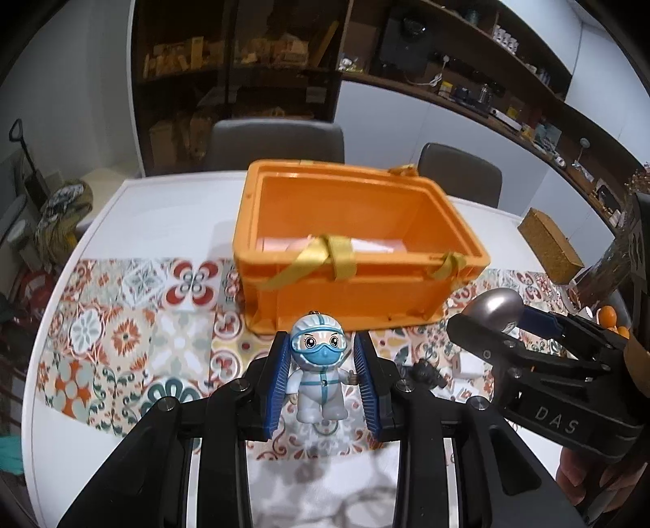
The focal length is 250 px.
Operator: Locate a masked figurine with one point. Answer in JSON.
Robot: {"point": [319, 366]}
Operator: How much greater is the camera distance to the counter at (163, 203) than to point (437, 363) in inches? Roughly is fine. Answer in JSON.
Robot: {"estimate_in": 5}
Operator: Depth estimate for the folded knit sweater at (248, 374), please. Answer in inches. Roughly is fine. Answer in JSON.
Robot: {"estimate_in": null}
